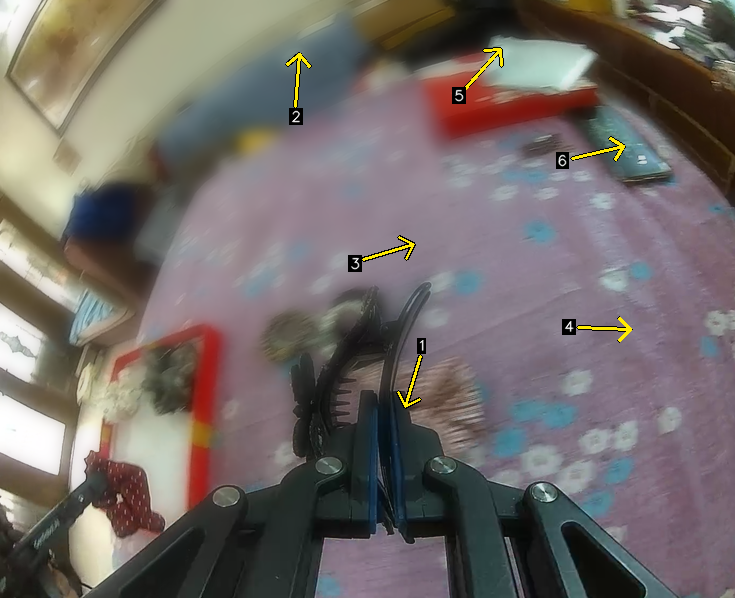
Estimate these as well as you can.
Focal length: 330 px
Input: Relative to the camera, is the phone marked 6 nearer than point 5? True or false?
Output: true
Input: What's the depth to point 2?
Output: Looks like 1242 mm.
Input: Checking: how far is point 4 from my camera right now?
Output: 193 mm or so.
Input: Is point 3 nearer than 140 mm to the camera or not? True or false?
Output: false
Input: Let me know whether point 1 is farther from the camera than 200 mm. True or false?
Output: false
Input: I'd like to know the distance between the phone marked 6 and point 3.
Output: 287 mm
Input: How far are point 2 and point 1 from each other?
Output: Just about 1704 mm.
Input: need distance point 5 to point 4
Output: Approximately 497 mm.
